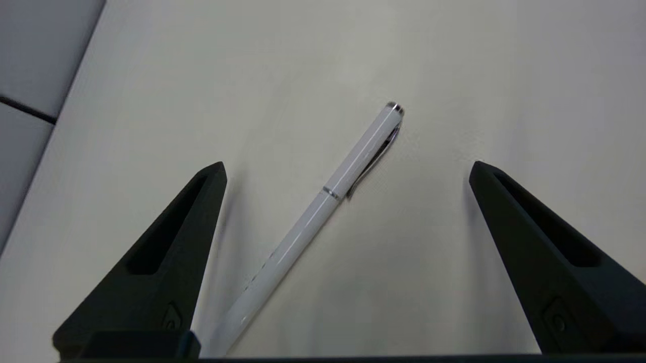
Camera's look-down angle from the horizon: 77°
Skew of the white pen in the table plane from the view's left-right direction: 52°
